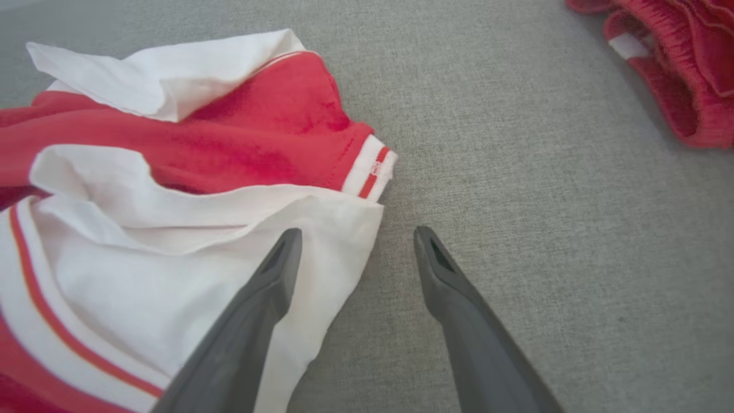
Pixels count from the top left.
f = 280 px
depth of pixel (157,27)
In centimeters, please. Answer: ~19.0 centimeters
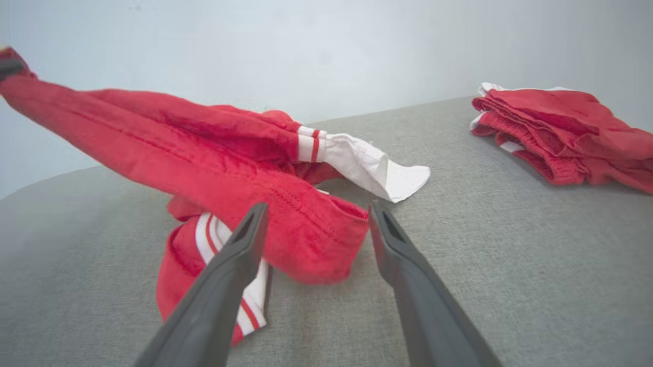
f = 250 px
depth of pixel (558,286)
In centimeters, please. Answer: ~15.3 centimeters
